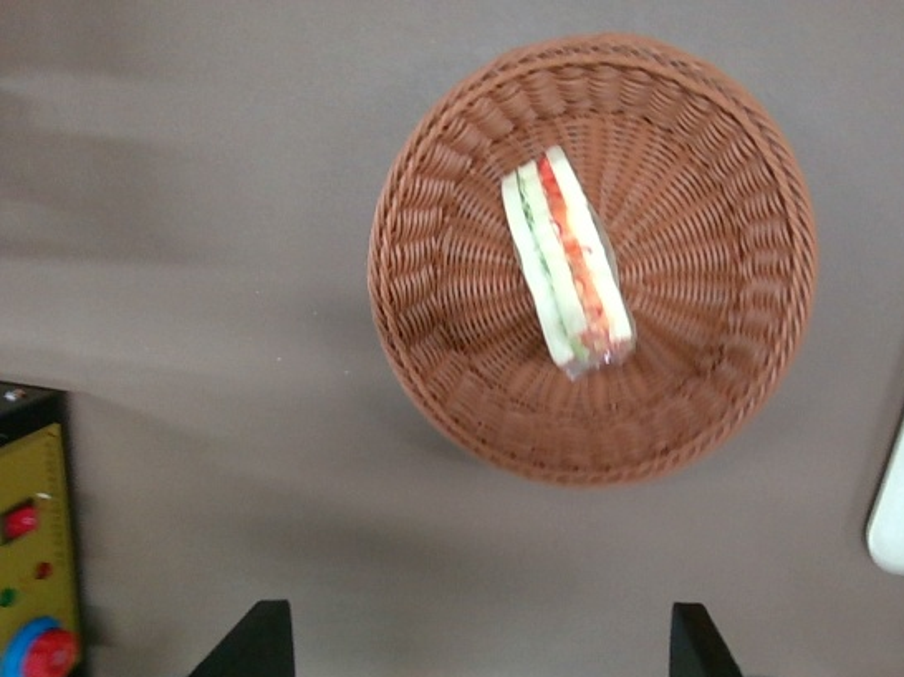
Tell me the horizontal and vertical moves to align the end effector with the reddish-brown wicker basket at (686,169). Tell me briefly.
Answer: I'd say 118 mm to the right and 166 mm up.
Still short of the reddish-brown wicker basket at (686,169) after the jaws advance 200 mm straight ahead? Write 1 for yes and 0 for no.
Answer: 1
